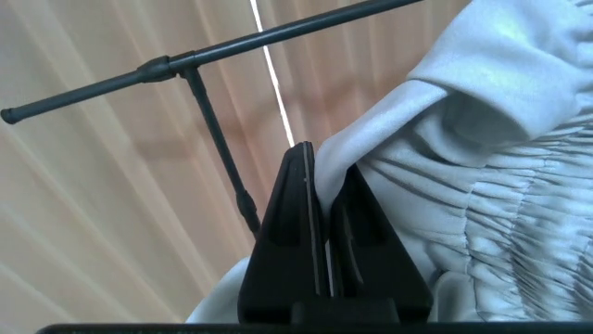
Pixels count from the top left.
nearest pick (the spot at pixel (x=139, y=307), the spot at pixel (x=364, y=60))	The spot at pixel (x=364, y=60)
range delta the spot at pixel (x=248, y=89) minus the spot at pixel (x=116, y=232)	-156 mm
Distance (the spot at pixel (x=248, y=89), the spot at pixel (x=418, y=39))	423 mm
